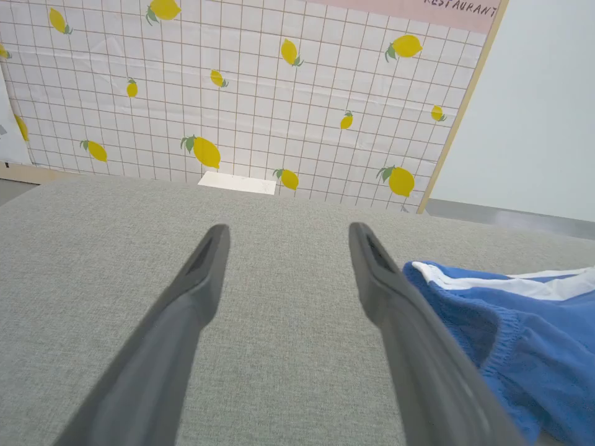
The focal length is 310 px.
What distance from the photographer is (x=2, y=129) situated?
33.00 inches

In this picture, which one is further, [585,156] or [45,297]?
[585,156]

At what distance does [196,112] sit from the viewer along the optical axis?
0.81 metres

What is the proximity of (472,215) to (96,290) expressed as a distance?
4.124ft

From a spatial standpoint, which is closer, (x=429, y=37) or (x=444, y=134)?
(x=429, y=37)

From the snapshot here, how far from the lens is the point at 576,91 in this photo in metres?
0.93

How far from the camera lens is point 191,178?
0.92 metres

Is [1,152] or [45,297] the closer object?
[45,297]

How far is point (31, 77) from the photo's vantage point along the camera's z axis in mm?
753

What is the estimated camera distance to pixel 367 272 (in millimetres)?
86

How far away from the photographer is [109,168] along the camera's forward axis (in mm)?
910

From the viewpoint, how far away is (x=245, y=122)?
2.722ft

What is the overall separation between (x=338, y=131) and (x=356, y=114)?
6.3 cm

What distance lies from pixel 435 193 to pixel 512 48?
1.603ft

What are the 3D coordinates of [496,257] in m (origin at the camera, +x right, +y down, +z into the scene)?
(0.227, 0.040, 0.357)

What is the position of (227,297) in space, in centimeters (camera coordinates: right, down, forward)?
(-5.7, 5.9, 24.2)

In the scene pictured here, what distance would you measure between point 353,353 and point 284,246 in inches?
4.93

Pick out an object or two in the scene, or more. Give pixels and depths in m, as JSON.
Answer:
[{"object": "lemon-print tiled backdrop", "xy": [255, 92], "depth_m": 0.786}]
